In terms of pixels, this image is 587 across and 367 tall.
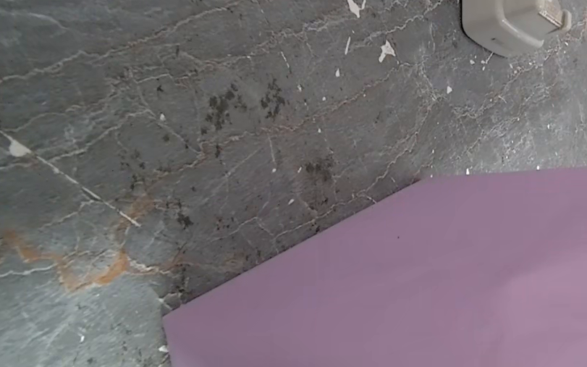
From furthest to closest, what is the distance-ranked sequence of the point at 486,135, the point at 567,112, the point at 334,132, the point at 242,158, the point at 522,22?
the point at 567,112 → the point at 486,135 → the point at 522,22 → the point at 334,132 → the point at 242,158

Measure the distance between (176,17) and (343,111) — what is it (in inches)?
2.80

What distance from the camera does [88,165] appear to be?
160 millimetres

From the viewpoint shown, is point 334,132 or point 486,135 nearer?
point 334,132

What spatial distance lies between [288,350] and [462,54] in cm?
19.1

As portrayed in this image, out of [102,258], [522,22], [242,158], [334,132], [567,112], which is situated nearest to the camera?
[102,258]

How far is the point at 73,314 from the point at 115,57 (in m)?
0.07

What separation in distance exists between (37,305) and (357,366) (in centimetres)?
9.7

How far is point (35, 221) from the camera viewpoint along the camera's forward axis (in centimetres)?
15.5

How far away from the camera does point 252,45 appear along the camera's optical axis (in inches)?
7.29

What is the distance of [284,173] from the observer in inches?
7.57

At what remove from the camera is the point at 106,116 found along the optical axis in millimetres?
162

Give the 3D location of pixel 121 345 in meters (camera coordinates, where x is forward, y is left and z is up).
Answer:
(0.166, 0.047, -0.043)

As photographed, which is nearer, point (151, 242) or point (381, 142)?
point (151, 242)

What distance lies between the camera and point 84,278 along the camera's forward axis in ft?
0.53

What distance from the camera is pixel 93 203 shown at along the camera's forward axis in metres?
0.16

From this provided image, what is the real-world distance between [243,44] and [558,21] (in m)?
0.17

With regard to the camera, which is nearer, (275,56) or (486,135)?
(275,56)

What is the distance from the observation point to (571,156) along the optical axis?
12.37 inches

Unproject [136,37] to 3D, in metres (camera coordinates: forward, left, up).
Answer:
(0.166, 0.046, 0.043)

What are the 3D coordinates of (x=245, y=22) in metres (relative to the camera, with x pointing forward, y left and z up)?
(0.184, 0.016, 0.055)

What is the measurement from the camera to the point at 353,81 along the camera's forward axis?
20.9cm

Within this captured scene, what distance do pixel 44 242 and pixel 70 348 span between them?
0.03 m
